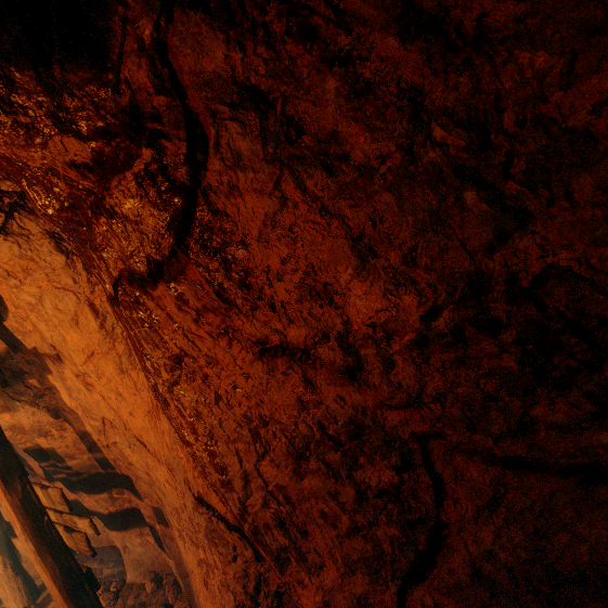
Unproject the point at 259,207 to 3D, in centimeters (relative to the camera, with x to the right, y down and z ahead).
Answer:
(-16, -36, 129)

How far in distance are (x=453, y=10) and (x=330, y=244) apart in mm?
694

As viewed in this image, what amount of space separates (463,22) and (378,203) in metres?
0.48

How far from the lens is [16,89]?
1.36 meters

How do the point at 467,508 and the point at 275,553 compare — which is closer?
the point at 467,508

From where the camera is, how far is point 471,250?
1.00 m

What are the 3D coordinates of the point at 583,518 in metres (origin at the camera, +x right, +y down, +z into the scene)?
(1.07, 0.82, 1.30)

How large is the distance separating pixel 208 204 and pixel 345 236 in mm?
593

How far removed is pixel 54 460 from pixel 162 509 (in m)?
1.77

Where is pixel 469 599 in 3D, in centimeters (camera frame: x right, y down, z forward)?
(72, 129, 151)

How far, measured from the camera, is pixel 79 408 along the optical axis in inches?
132

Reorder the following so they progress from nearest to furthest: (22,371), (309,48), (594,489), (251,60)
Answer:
(309,48) → (251,60) → (594,489) → (22,371)

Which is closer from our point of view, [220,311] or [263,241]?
[263,241]

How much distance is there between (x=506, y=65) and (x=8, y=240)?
9.05 ft

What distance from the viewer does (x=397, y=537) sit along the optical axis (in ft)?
5.29

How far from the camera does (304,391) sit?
1.62 m

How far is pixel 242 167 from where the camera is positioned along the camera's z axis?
4.11 feet

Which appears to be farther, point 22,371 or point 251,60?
point 22,371

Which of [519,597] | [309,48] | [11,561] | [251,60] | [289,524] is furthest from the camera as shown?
[11,561]

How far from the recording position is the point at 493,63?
81cm

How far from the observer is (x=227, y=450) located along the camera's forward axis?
194 centimetres

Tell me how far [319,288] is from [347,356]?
30cm

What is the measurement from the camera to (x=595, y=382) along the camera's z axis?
103 cm
